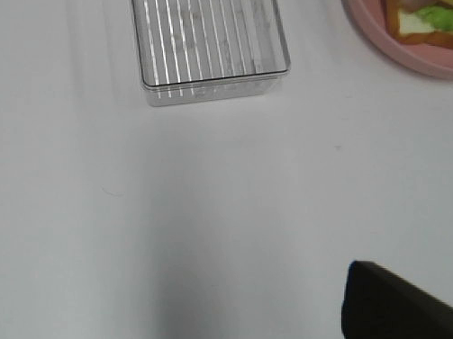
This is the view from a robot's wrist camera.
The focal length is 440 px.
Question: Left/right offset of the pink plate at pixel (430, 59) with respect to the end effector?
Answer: I'd say 0.264 m right.

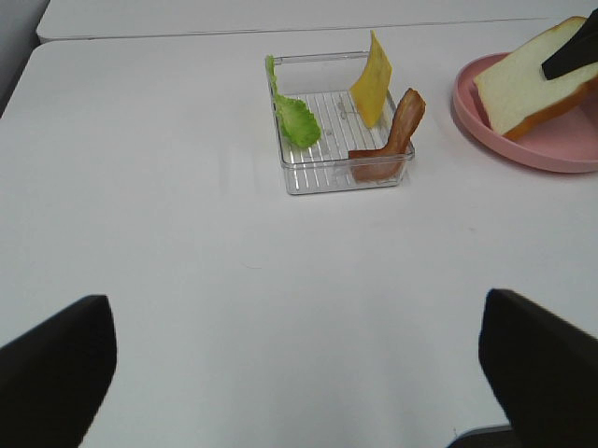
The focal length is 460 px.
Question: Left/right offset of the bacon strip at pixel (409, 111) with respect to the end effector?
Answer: I'd say 0.117 m right.

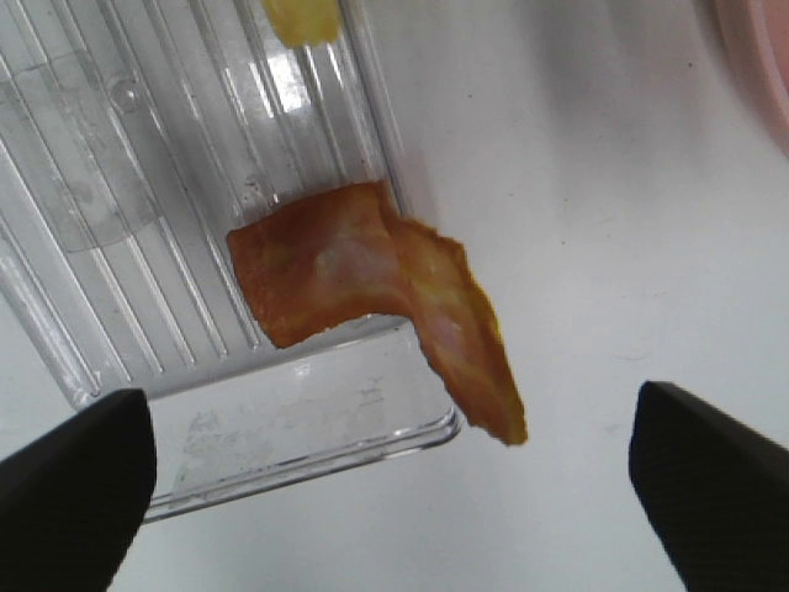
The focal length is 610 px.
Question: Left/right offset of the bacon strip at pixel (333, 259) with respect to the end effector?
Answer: I'd say 0.017 m left.

